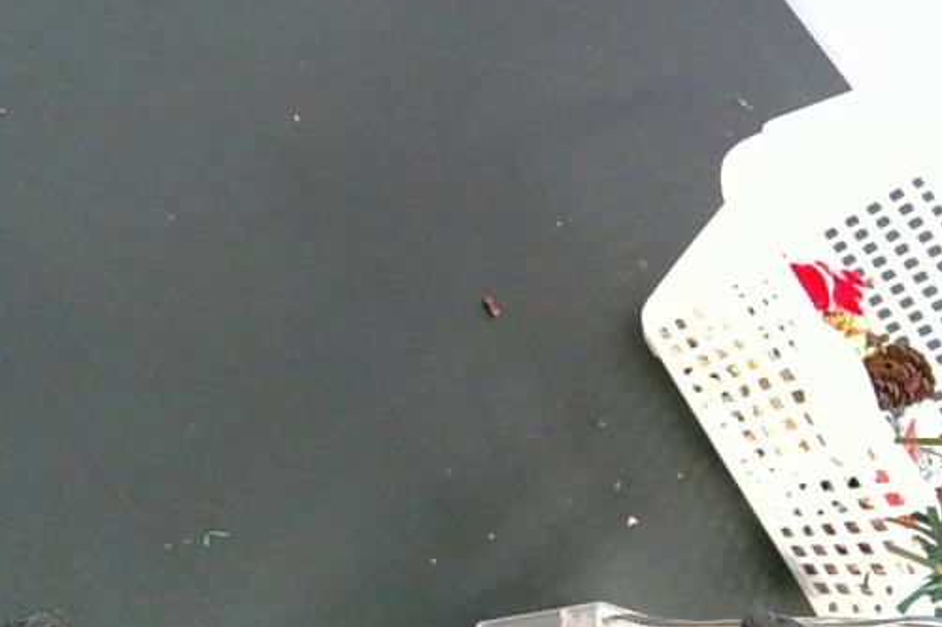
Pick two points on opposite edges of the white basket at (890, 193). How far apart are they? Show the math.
Real size ≈ 25.0 cm
Opposite edges: (825, 102), (825, 614)
Size in the image = 614 - 102 = 512 px
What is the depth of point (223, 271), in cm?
30.0
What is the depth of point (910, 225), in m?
0.46
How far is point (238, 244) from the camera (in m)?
0.31
